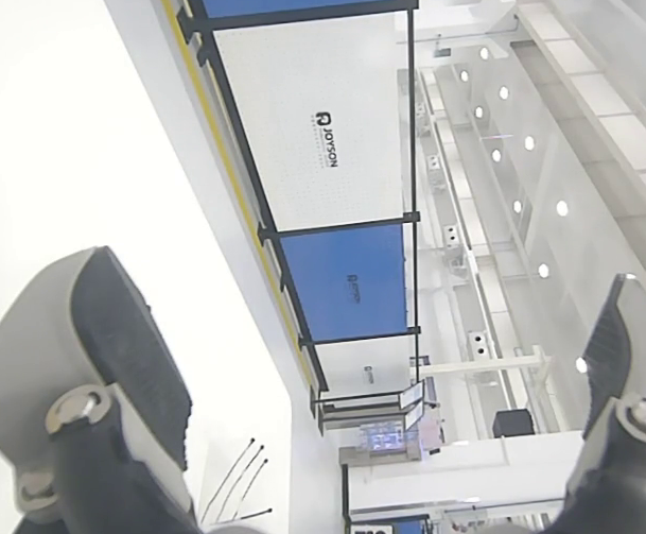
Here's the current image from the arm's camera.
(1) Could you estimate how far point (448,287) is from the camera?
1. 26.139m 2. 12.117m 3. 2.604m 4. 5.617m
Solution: 4.
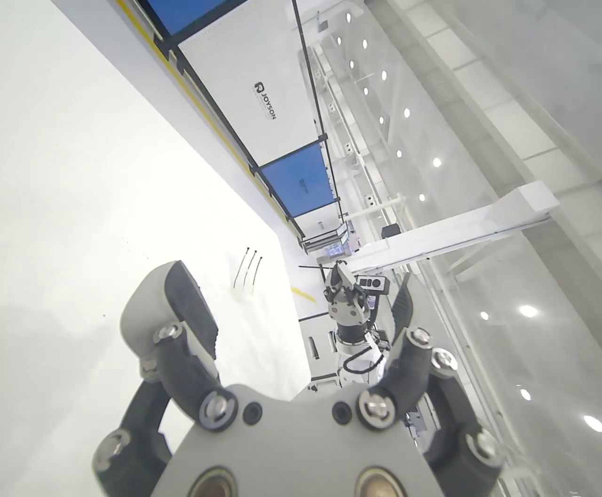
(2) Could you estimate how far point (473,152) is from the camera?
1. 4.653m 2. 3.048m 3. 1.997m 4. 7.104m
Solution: 2.
